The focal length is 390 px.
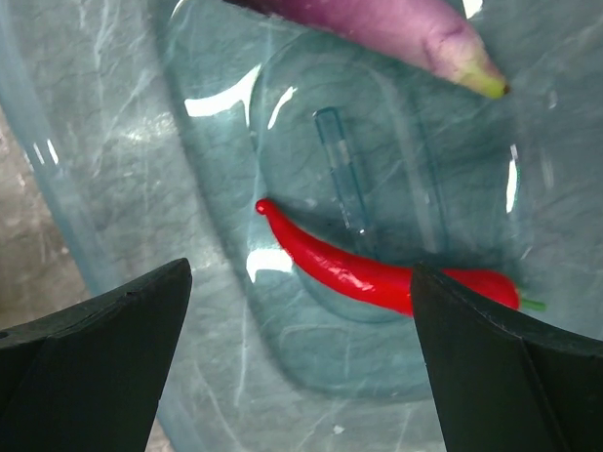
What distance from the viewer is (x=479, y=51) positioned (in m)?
0.17

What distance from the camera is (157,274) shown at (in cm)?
12.7

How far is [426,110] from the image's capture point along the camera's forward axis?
8.24 inches

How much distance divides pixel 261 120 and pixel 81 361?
0.17 metres

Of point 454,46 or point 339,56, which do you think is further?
point 339,56

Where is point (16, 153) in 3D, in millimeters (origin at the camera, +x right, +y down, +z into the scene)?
(-197, -50, 266)

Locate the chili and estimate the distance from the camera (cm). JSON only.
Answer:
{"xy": [381, 274], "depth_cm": 20.8}

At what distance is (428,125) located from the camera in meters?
0.21

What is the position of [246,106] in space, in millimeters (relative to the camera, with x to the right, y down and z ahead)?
(-33, -70, 227)

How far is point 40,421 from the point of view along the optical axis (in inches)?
2.82

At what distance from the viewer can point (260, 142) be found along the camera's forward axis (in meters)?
0.23

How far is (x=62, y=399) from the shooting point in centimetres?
7.7

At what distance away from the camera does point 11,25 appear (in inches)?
9.33

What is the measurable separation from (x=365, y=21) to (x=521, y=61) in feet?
0.29

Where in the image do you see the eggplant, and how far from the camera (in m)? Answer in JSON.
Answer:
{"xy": [381, 20], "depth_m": 0.169}

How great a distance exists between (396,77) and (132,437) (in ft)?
0.65

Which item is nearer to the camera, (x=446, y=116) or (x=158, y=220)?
(x=446, y=116)

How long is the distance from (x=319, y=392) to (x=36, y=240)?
23.8cm
